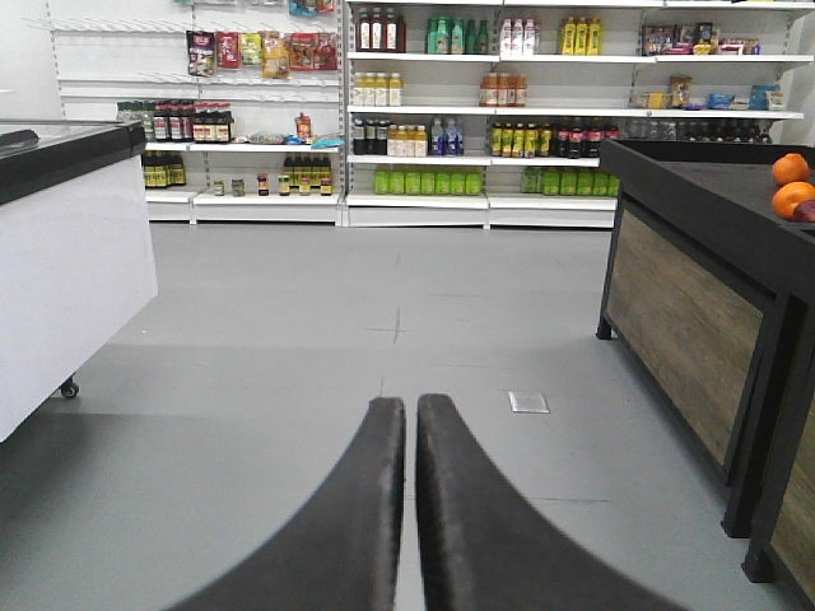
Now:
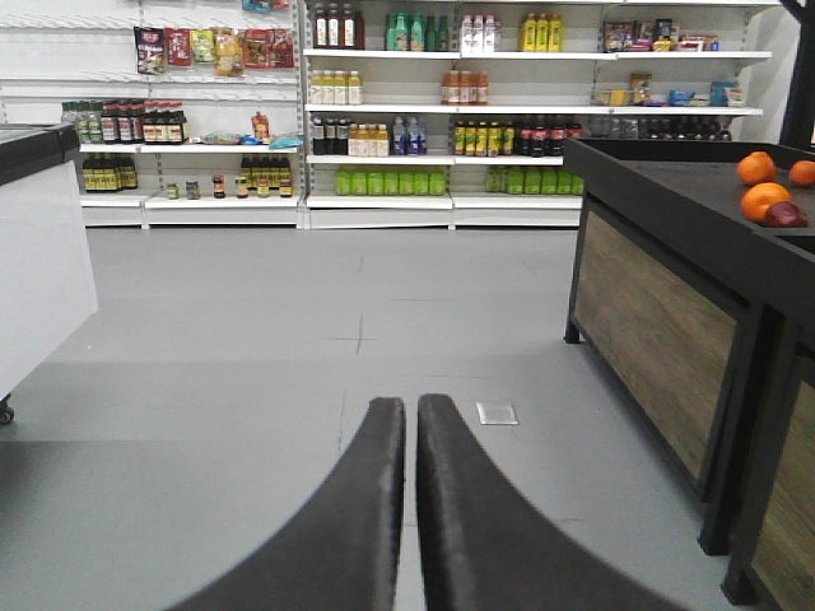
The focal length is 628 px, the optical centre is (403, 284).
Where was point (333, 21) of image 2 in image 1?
[376, 25]
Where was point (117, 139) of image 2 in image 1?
[168, 138]
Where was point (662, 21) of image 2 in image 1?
[703, 24]
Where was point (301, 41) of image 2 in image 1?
[344, 44]
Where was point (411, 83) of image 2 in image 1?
[450, 85]
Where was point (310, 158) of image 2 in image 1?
[350, 158]
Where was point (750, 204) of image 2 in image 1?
[781, 202]
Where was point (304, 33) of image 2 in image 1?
[348, 37]
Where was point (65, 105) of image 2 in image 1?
[120, 104]
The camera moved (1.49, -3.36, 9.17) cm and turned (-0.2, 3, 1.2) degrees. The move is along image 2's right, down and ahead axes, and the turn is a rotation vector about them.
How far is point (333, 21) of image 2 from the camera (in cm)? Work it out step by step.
Match in image 1: (376, 25)
Lens distortion: small
With the camera's turn undone = (376, 25) rotated by (0.2, -3, -1.2) degrees = (337, 22)
Shift in x = 337 − 333 = 4 px, too small to triangulate
Depth ≈ 352.2 cm
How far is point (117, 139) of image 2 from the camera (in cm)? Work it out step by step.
Match in image 1: (168, 138)
Lens distortion: small
With the camera's turn undone = (168, 138) rotated by (0.2, -3, -1.2) degrees = (126, 138)
Shift in x = 126 − 117 = 9 px, too small to triangulate
Depth ≈ 373.1 cm
